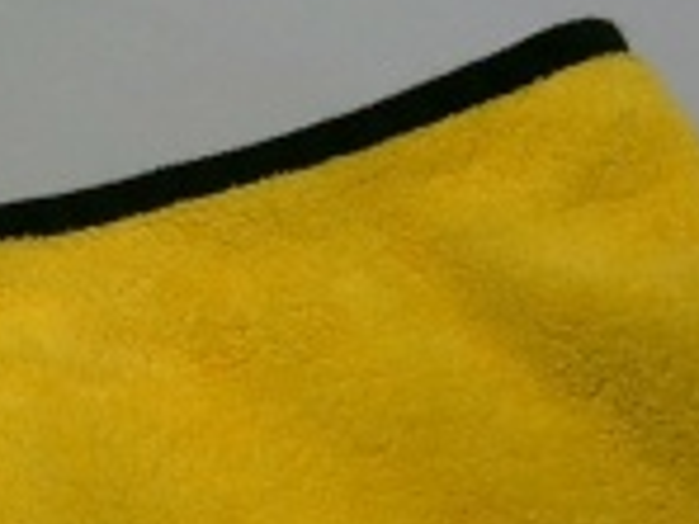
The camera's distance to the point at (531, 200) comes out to 21.1cm.
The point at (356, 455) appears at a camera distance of 17.1cm.
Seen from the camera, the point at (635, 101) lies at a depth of 23.0cm.
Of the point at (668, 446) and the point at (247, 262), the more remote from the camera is the point at (247, 262).
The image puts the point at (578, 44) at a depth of 24.5cm.
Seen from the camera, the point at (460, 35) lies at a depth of 25.1cm.
